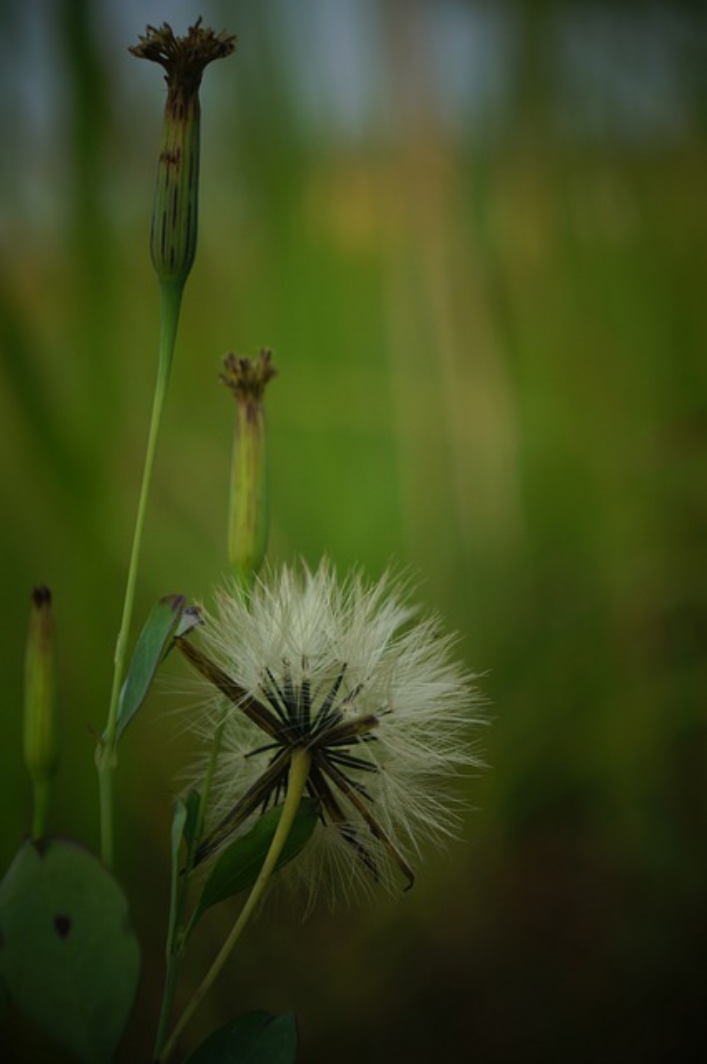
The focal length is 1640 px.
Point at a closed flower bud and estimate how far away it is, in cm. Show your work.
Pixel: (180, 140)
Endpoints: (170, 280), (190, 27)
Size in the image = √((190 - 170)² + (280 - 27)²) = 254 px
True size ≈ 2.3 cm
Depth = focal length · true size / size in the image = 1640 · 2.3 / 254 = 14.9 cm
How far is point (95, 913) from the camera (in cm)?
13.6
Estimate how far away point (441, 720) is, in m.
0.163
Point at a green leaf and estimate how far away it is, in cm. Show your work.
Pixel: (175, 868)
Endpoints: (168, 953), (180, 798)
Size in the image = √((180 - 168)² + (953 - 798)²) = 155 px
True size ≈ 1.3 cm
Depth = focal length · true size / size in the image = 1640 · 1.3 / 155 = 13.8 cm
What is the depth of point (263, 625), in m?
0.160
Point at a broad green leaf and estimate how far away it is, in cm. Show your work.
Pixel: (148, 655)
Endpoints: (117, 733), (175, 596)
Size in the image = √((175 - 117)² + (733 - 596)²) = 149 px
True size ≈ 1.3 cm
Depth = focal length · true size / size in the image = 1640 · 1.3 / 149 = 14.3 cm
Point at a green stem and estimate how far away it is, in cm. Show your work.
Pixel: (132, 581)
Endpoints: (107, 865), (172, 286)
Size in the image = √((172 - 107)² + (865 - 286)²) = 583 px
True size ≈ 5.3 cm
Depth = focal length · true size / size in the image = 1640 · 5.3 / 583 = 14.9 cm
